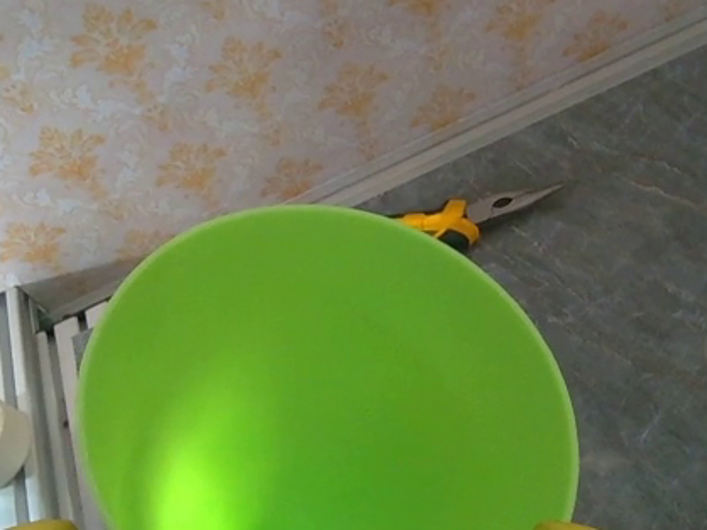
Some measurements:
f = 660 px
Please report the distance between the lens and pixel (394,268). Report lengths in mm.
Approximately 133 millimetres
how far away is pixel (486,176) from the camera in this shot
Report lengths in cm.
Approximately 49.6 centimetres
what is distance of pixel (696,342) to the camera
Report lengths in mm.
Approximately 400 millimetres
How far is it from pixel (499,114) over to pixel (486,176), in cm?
Approximately 10.4 centimetres
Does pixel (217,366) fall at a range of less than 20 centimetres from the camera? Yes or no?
Yes
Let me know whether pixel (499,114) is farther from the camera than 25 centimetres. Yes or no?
Yes
